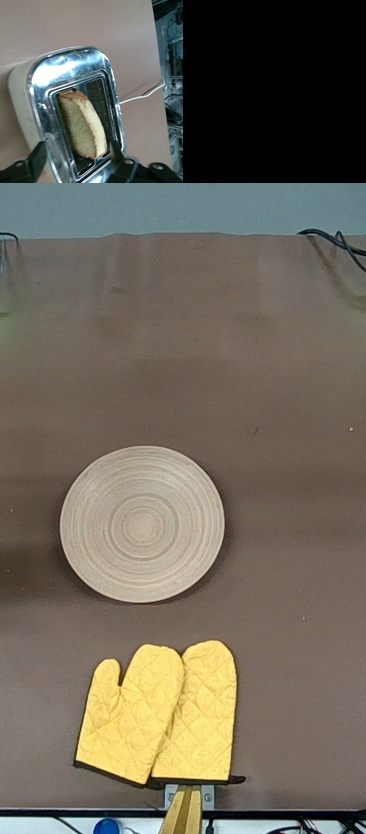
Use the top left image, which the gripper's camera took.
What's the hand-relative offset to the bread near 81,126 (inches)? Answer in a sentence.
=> Head 0.1 in to the right, 0.4 in up and 1.4 in forward.
